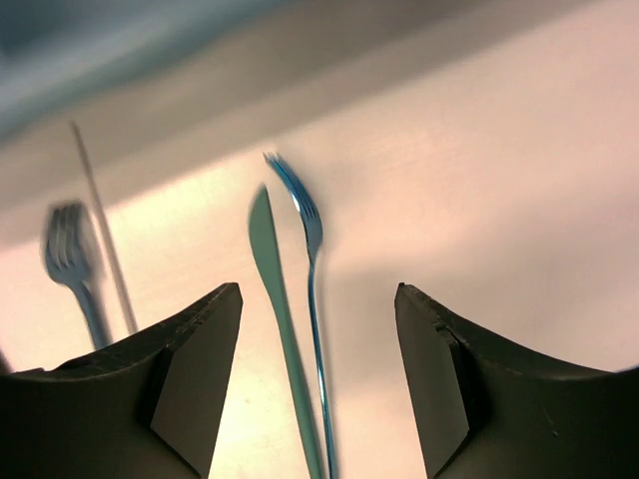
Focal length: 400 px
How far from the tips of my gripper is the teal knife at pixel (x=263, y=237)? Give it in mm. Distance is 82 mm.
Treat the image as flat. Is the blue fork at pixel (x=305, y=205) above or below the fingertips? The blue fork at pixel (x=305, y=205) appears above the fingertips in the image.
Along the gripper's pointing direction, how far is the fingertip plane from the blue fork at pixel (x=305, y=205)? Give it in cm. Around 7.4 cm forward.
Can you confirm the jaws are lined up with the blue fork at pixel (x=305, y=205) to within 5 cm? yes
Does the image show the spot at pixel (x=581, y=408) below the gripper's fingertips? Yes.
